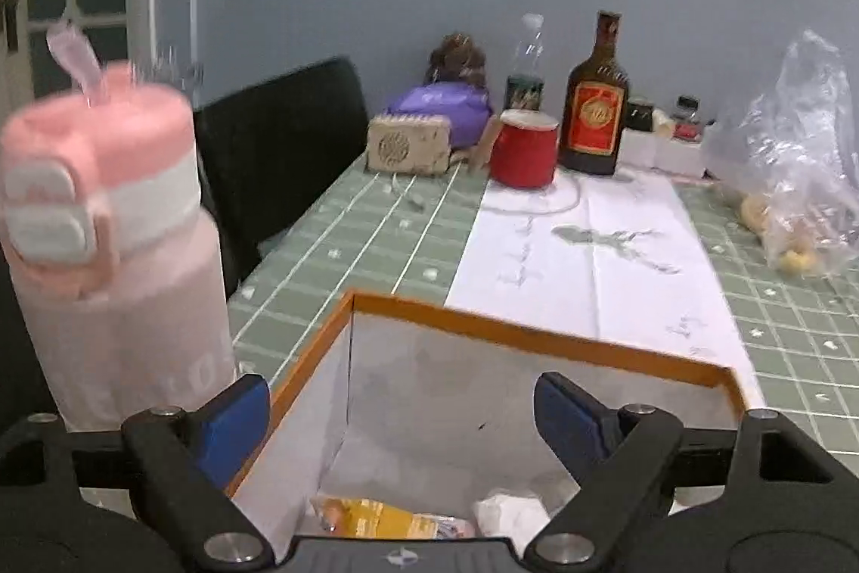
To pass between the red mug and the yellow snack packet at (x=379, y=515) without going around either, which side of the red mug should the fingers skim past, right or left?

left

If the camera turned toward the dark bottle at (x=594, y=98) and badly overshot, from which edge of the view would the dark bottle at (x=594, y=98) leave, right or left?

left

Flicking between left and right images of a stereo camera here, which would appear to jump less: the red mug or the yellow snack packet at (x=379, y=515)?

the red mug

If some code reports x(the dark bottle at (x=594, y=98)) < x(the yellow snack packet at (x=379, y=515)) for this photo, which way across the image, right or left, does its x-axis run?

left

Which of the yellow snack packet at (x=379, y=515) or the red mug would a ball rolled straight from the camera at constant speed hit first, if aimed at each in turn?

the yellow snack packet

